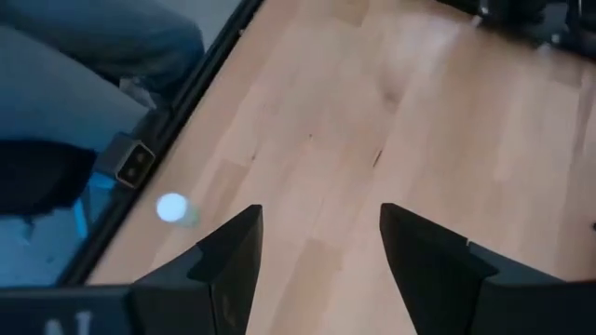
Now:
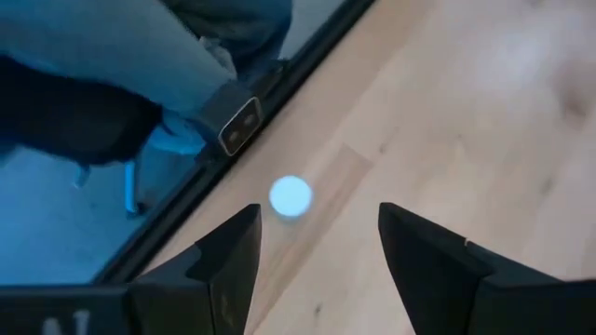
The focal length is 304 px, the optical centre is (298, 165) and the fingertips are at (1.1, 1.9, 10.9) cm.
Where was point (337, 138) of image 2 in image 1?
[217, 156]
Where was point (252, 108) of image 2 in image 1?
[141, 149]
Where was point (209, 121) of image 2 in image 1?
[106, 166]
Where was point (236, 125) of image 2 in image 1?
[130, 164]
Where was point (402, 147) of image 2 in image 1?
[269, 152]
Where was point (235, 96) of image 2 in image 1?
[122, 144]
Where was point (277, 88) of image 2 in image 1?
[167, 127]
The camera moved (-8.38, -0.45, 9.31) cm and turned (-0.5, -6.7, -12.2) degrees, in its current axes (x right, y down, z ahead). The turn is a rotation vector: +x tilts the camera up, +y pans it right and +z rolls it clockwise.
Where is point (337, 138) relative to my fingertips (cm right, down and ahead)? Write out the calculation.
In image 1: (217, 156)
Lens distortion: small
Without the rotation = (217, 156) rotated by (0.5, 6.7, 12.2) degrees = (258, 141)
Disparity in x = 258 - 337 = -79 px
Pixels from centre = 258 - 298 = -40 px
Depth = (focal length × move right - pixels from centre × move ahead) / disparity = (304 × (-8.38) - (-40) × 9.31) / (-79) = (-2547.52 - (-372.4)) / (-79) = -2175.12 / (-79) = 27.5 cm
Right of the camera = (x - centre x) × depth / focal length = (337 - 298) × 27.5 / 304 = 3.5 cm
Down from the camera = (y - centre y) × depth / focal length = (138 - 165) × 27.5 / 304 = -2.4 cm
From the fingertips = (right, down, depth) - fingertips = (3.5, -2.4, 27.5) - (1.1, 1.9, 10.9) = (2.4, -4.3, 16.6) cm
Between the fingers? no
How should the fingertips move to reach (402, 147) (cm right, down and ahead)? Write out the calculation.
In image 1: (269, 152)
Lens distortion: small
Without the rotation = (269, 152) rotated by (0.5, 6.7, 12.2) degrees = (308, 147)
Disparity in x = 308 - 402 = -94 px
Pixels from centre = 308 - 298 = 10 px
Depth = (focal length × move right - pixels from centre × move ahead) / disparity = (304 × (-8.38) - 10 × 9.31) / (-94) = (-2547.52 - 93.1) / (-94) = -2640.62 / (-94) = 28.1 cm
Right of the camera = (x - centre x) × depth / focal length = (402 - 298) × 28.1 / 304 = 9.6 cm
Down from the camera = (y - centre y) × depth / focal length = (147 - 165) × 28.1 / 304 = -1.7 cm
From the fingertips = (right, down, depth) - fingertips = (9.6, -1.7, 28.1) - (1.1, 1.9, 10.9) = (8.5, -3.6, 17.2) cm
Between the fingers? no
